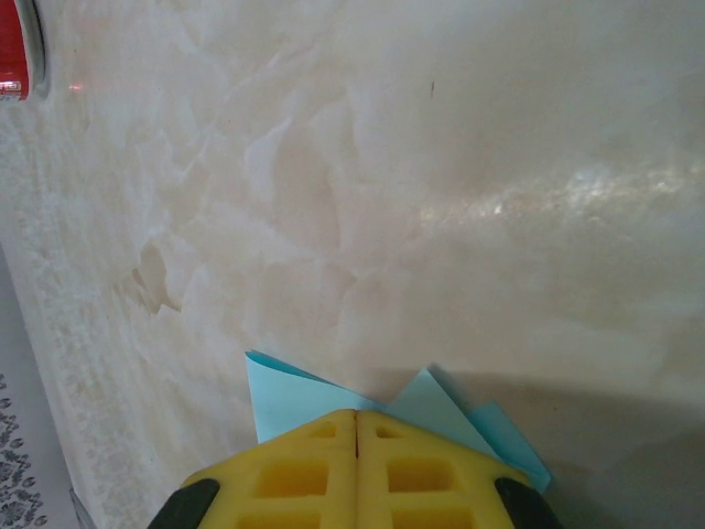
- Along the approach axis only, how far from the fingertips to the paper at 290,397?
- Close to 1.8 cm.
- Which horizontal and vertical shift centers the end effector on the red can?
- 15.2 cm to the left and 7.0 cm up to line up with the red can.
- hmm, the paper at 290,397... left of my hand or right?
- Left.
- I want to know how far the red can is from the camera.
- Around 19.8 cm.
